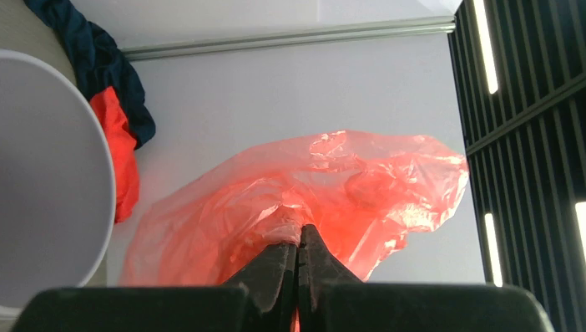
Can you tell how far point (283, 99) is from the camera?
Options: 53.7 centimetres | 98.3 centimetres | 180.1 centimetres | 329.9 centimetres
98.3 centimetres
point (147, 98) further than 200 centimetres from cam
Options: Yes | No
No
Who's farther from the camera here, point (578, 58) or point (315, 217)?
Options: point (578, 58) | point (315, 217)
point (578, 58)
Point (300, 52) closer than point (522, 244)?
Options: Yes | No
Yes
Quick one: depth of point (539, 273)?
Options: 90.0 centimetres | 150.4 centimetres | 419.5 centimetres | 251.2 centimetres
251.2 centimetres
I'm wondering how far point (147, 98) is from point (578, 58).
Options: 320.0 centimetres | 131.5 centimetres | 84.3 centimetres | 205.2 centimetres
205.2 centimetres
